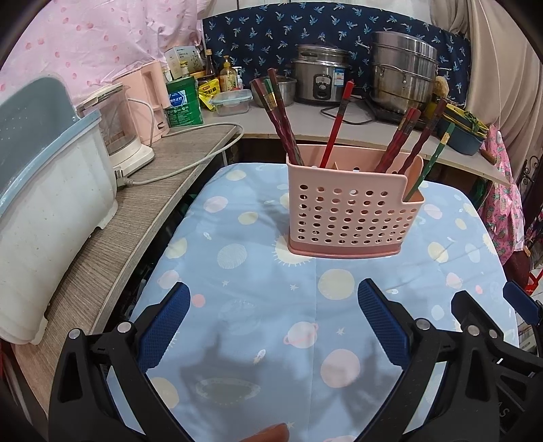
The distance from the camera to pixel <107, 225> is 285 millimetres.
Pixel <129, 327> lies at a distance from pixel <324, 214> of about 227 millimetres.
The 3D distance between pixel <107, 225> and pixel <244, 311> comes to 280 millimetres.
